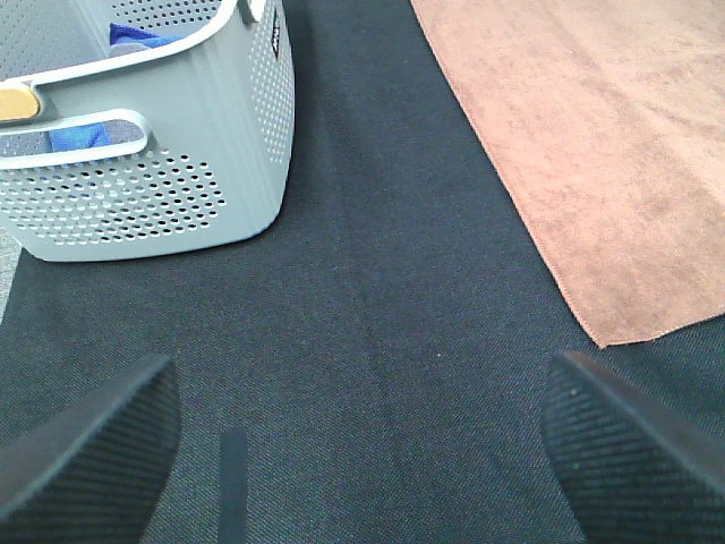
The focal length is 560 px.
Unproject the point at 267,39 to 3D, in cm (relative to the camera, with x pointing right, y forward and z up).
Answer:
(-7.6, 45.9, 17.0)

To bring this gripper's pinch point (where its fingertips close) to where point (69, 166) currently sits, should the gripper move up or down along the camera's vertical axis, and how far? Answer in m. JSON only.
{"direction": "up", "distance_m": 0.087}

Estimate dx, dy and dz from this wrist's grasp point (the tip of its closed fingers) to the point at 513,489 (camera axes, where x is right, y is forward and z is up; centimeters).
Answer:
(8.9, 20.6, -10.8)

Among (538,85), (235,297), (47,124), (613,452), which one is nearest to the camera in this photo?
(613,452)

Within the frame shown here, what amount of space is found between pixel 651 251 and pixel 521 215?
0.320 feet

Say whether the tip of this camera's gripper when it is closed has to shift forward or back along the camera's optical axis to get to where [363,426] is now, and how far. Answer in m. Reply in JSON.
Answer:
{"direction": "forward", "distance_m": 0.239}

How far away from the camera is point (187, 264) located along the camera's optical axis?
1.530ft

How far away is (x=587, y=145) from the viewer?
49.9cm

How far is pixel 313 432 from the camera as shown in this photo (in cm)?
36.1

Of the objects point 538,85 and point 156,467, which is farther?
point 538,85

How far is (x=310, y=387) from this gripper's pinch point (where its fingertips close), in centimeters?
27.1

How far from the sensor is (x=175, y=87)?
0.348m

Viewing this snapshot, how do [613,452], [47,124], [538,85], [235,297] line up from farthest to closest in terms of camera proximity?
[538,85] → [235,297] → [47,124] → [613,452]

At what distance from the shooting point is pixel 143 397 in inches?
3.98

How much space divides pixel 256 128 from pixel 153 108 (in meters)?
0.081

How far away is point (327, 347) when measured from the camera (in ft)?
1.314

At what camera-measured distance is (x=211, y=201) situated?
429mm

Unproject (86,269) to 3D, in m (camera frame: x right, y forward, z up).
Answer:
(-0.231, 0.476, -0.019)

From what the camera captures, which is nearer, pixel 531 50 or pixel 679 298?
pixel 679 298

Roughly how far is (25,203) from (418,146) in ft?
1.071

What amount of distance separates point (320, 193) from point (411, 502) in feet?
0.890

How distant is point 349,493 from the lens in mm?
335

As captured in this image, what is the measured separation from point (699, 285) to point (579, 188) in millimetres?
118

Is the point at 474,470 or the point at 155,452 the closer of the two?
the point at 155,452

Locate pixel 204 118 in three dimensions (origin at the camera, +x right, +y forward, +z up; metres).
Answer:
(-0.104, 0.373, 0.086)

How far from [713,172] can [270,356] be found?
385 mm

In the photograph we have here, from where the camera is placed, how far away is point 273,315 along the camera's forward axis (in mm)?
423
